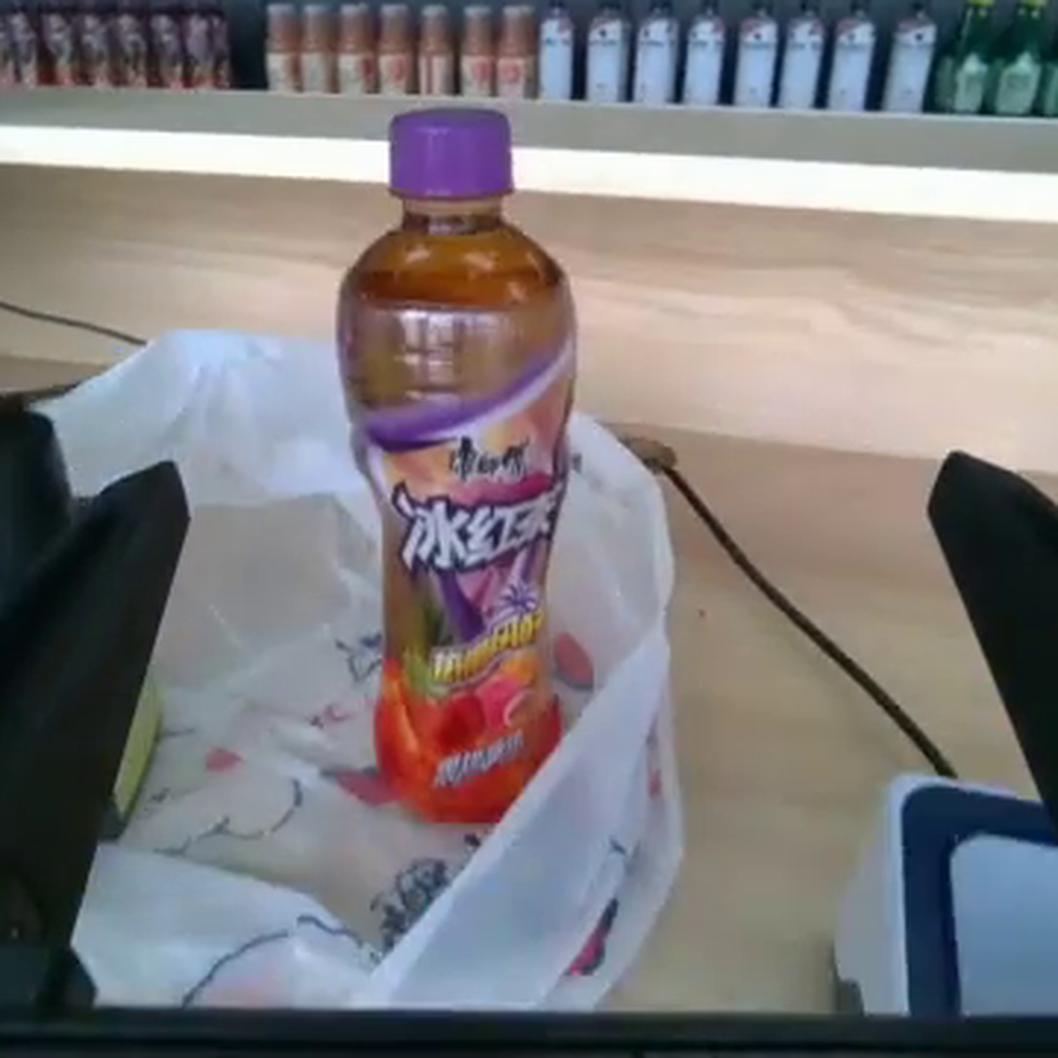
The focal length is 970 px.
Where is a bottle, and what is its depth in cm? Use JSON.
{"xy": [456, 327], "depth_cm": 21.1}
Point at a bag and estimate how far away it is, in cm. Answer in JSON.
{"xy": [280, 894], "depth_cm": 29.6}
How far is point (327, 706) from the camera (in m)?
0.368
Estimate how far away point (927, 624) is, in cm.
41.2
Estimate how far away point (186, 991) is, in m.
0.267
